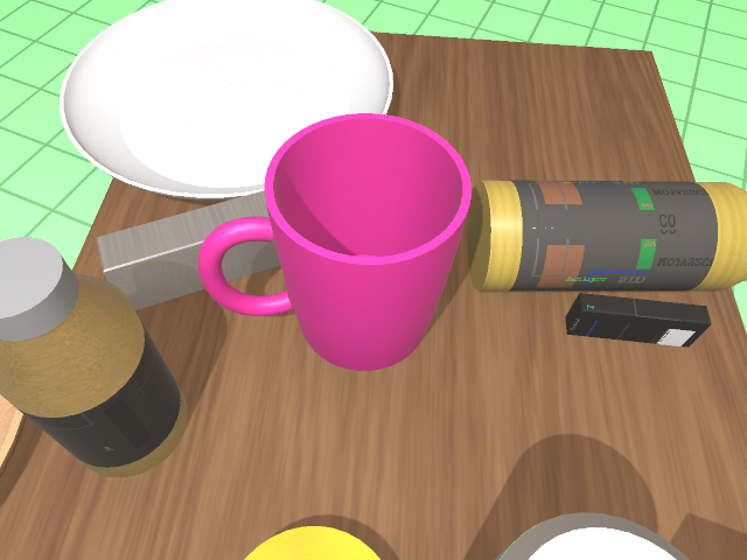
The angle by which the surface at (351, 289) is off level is 88°.
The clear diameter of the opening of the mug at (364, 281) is 0.074 m.
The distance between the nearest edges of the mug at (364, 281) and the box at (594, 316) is 0.070 m.
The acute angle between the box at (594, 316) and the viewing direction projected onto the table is 87°.
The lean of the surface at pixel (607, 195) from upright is 84°.
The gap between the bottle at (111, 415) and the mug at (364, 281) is 0.030 m.
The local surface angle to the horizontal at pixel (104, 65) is 39°.
